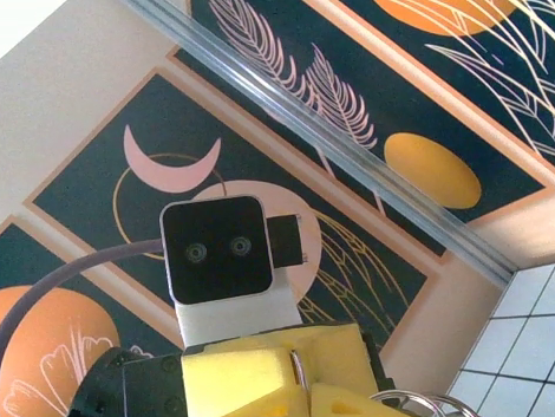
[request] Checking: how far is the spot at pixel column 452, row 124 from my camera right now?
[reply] 63.8 cm
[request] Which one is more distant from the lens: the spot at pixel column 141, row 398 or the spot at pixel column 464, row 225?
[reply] the spot at pixel column 464, row 225
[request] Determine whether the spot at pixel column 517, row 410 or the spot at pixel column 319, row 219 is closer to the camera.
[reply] the spot at pixel column 517, row 410
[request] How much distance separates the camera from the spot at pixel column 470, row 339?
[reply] 79.4 cm
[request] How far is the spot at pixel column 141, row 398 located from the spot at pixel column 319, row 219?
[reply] 67.2 cm
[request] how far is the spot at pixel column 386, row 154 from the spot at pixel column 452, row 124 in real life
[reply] 17.3 cm
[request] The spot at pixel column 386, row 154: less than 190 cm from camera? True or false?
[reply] true
